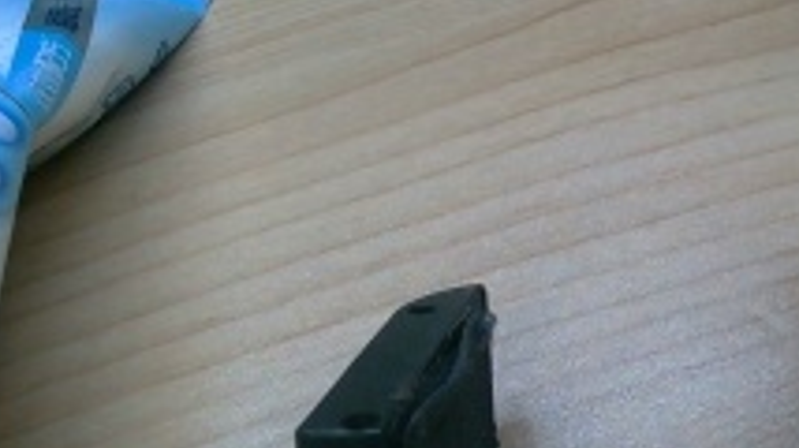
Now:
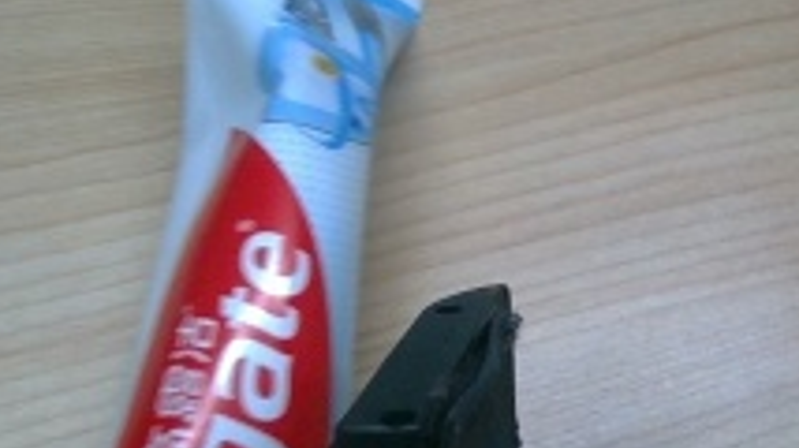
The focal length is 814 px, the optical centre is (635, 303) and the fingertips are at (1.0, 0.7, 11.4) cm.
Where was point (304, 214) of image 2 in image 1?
out of view
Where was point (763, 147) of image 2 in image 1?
[685, 153]
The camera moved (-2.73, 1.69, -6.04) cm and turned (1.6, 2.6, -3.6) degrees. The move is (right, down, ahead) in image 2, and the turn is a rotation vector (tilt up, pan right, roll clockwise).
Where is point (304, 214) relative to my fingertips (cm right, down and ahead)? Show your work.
Match in image 1: out of view, so can't triangulate
Depth ≈ 12.7 cm
Right of the camera = (x − centre x) × depth / focal length = (304 − 635) × 12.7 / 814 = -5.2 cm
Down from the camera = (y − centre y) × depth / focal length = (214 − 303) × 12.7 / 814 = -1.4 cm
Offset = (right, down, depth) − fingertips = (-5.2, -1.4, 12.7) − (1.0, 0.7, 11.4) = (-6.2, -2.1, 1.3) cm
Between the fingers? no
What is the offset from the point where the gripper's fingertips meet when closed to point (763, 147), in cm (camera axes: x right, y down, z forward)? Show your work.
Match in image 1: (685, 153)
Lens distortion: small
Corrected for the turn = (685, 153) rotated by (-1.6, -2.6, 3.6) degrees = (656, 179)
Disparity in x = 656 − 763 = -107 px
Pixels from centre = 656 − 635 = 21 px
Depth = (focal length × move right − pixels from centre × move ahead) / disparity = (814 × (-2.73) − 21 × (-6.04)) / (-107) = (-2222.22 − (-126.84)) / (-107) = -2095.38 / (-107) = 19.6 cm
Right of the camera = (x − centre x) × depth / focal length = (763 − 635) × 19.6 / 814 = 3.1 cm
Down from the camera = (y − centre y) × depth / focal length = (147 − 303) × 19.6 / 814 = -3.8 cm
Offset = (right, down, depth) − fingertips = (3.1, -3.8, 19.6) − (1.0, 0.7, 11.4) = (2.1, -4.5, 8.2) cm
Between the fingers? no
